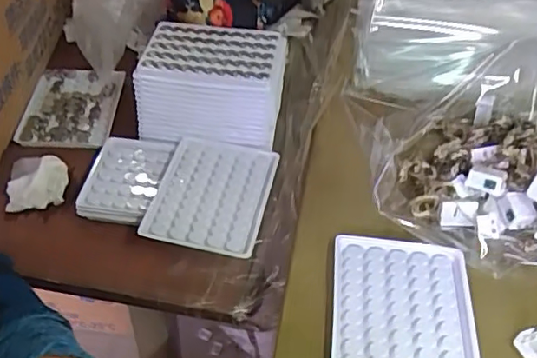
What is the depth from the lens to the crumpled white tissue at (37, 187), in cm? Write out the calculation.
Edge pixels: (7, 183), (68, 183)
Real span across the line of sight ≈ 5.5 cm
Span in the image = 68 - 7 = 61 px
Focal length ≈ 580 px
Distance = focal length · real span / span in the image = 580 · 5.5 / 61 = 52.3 cm
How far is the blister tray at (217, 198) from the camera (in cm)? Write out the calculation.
Edge pixels: (159, 184), (265, 208)
Real span across the line of sight ≈ 9.5 cm
Span in the image = √((265 - 159)² + (208 - 184)²) = 109 px
Distance = focal length · real span / span in the image = 580 · 9.5 / 109 = 50.6 cm
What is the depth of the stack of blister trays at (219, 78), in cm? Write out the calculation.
Edge pixels: (133, 86), (283, 86)
Real span across the line of sight ≈ 14.2 cm
Span in the image = 283 - 133 = 150 px
Distance = focal length · real span / span in the image = 580 · 14.2 / 150 = 54.9 cm
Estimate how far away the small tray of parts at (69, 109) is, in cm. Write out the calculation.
Edge pixels: (14, 141), (124, 72)
Real span across the line of sight ≈ 13.5 cm
Span in the image = √((124 - 14)² + (141 - 72)²) = 130 px
Distance = focal length · real span / span in the image = 580 · 13.5 / 130 = 60.2 cm
